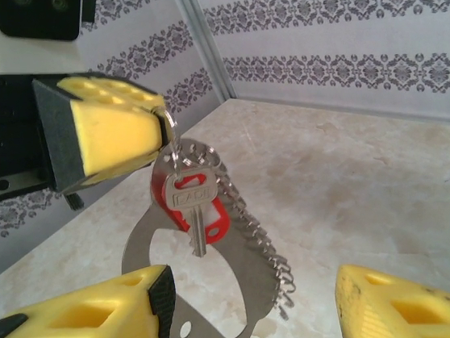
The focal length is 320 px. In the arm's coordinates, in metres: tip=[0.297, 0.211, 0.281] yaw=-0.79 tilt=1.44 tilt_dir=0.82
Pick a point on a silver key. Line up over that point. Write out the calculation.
Silver key: pixel (192, 198)
Spot straight below the gripper: below the picture
Gap right in the picture ≈ -0.033 m
Gap up in the picture ≈ 0.058 m
Picture right, in the arm's axes = (cos(yaw), sin(yaw)) = (cos(-0.79), sin(-0.79)) = (0.704, -0.710)
Picture up, in the arm's axes = (-sin(yaw), cos(yaw)) = (0.710, 0.704)
Move = gap right * picture right + gap up * picture up = -0.033 * (0.704, -0.710) + 0.058 * (0.710, 0.704) = (0.018, 0.064) m
Target = tip + move = (0.297, 0.211) + (0.018, 0.064) = (0.315, 0.275) m
Distance to move = sqrt(0.018^2 + 0.064^2) = 0.066 m
Already lined up (within 0.02 m)? 0.066 >= 0.02, so no
